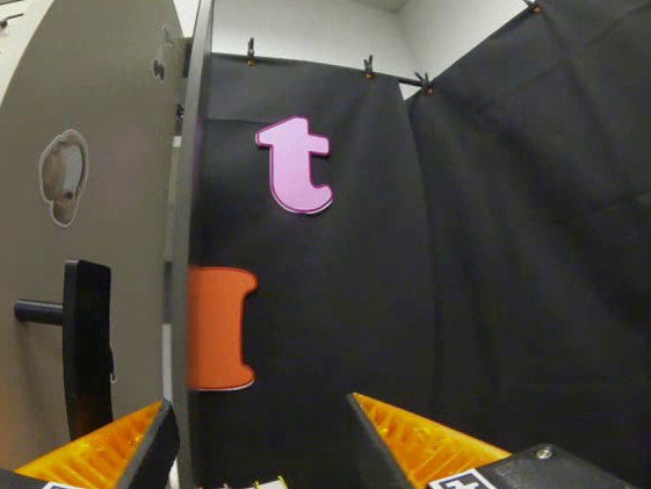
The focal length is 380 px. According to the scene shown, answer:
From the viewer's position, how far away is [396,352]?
2.630 ft

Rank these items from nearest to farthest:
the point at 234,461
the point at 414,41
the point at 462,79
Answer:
the point at 234,461 → the point at 462,79 → the point at 414,41

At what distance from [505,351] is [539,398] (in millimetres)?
152

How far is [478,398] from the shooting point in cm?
73.7

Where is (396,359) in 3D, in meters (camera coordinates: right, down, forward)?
(0.168, 0.291, 0.797)

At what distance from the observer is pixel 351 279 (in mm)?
822

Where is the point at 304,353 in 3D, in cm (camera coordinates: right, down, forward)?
(-3.7, 26.2, 76.0)

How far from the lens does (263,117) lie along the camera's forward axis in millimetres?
893

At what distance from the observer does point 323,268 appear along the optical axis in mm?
814

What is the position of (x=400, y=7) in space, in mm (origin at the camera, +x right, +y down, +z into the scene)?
(571, -1649, 1868)

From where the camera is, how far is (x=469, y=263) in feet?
2.791

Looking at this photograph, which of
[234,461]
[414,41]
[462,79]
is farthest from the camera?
[414,41]

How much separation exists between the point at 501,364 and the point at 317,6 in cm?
203.4

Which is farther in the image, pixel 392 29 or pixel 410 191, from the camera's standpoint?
pixel 392 29

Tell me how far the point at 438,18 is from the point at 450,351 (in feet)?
5.737

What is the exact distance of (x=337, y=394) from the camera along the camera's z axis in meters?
0.751

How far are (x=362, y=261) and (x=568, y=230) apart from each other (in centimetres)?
46.4

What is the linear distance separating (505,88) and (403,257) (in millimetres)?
536

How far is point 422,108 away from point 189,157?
3.021 feet

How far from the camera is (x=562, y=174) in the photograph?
2.097ft

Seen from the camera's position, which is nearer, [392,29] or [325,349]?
[325,349]

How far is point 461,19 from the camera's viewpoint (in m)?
1.381
